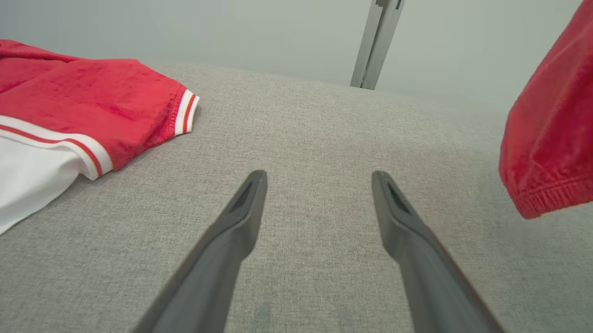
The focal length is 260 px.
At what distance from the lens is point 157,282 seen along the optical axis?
0.16 meters

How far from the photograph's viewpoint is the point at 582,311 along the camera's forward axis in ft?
0.56

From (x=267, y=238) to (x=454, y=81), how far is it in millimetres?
783

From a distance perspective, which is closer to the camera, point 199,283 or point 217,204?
point 199,283

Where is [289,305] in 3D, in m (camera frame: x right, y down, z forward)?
(-0.004, 0.084, 0.157)

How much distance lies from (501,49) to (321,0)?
0.51 meters

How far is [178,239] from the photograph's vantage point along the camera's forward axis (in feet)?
0.58

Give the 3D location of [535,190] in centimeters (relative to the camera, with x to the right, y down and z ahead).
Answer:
(12.8, 1.3, 12.8)

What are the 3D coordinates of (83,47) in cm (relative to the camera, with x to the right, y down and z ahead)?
(-55.1, -30.9, 67.7)

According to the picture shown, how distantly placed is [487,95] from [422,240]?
90.8 centimetres

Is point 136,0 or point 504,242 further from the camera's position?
point 136,0

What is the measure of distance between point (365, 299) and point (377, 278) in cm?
1.7

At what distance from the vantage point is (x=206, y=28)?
2.123 feet

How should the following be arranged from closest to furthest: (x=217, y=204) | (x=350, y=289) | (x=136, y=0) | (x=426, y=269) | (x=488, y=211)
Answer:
(x=426, y=269) → (x=350, y=289) → (x=217, y=204) → (x=488, y=211) → (x=136, y=0)

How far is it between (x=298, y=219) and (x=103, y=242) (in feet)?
0.43

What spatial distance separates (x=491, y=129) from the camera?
1.214 feet

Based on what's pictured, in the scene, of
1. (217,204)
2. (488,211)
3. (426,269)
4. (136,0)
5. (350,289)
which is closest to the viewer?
(426,269)

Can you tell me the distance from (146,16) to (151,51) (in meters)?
0.08

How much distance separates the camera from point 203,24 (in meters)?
0.64

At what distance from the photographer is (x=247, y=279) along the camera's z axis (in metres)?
0.17

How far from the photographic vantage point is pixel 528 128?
138 mm

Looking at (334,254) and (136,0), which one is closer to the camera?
(334,254)

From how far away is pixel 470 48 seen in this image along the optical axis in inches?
26.21
